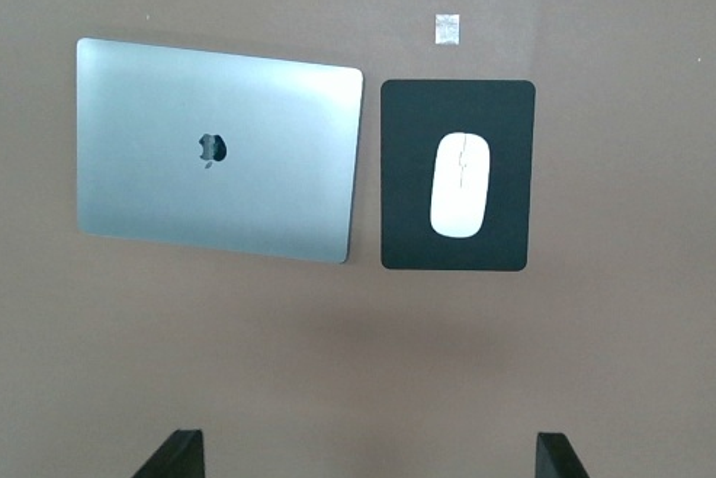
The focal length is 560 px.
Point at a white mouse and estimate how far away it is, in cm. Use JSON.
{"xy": [461, 185], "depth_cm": 61.5}
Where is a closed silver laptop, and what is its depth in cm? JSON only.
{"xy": [214, 147], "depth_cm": 60.3}
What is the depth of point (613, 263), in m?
0.630
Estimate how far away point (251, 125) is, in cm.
59.7
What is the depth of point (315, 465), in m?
0.691
